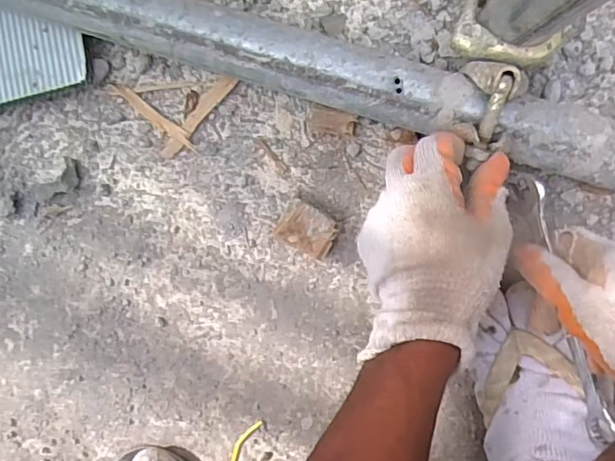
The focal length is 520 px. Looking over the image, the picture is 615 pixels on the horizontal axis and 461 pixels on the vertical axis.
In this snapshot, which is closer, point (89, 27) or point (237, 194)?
point (89, 27)

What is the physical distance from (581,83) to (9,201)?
48.9 centimetres

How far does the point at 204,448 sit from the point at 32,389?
165 mm

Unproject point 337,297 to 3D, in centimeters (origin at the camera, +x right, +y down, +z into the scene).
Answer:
(2.6, 5.8, 45.1)

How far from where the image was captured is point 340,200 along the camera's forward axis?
442 millimetres

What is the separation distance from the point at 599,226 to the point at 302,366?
0.275 m

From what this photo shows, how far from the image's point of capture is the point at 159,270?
0.459 meters

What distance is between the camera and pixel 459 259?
1.029ft

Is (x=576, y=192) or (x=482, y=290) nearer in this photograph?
(x=482, y=290)

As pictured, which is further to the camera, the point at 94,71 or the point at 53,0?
the point at 94,71

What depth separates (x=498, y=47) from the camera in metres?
0.357

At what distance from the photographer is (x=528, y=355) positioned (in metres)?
0.399

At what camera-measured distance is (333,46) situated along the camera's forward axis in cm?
36.9

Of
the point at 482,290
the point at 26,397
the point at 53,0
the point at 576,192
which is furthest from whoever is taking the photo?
the point at 26,397

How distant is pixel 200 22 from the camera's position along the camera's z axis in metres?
0.370

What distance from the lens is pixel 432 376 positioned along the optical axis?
296 mm

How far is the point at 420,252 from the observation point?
0.316m

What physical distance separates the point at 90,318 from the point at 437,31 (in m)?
0.384

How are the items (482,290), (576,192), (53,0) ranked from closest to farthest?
(482,290)
(53,0)
(576,192)

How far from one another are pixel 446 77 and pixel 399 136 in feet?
0.212

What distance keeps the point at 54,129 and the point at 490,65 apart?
1.172 ft

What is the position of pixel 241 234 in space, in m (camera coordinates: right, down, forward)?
(-0.057, 0.003, 0.449)

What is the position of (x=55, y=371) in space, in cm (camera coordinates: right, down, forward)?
(-22.8, 12.8, 47.3)
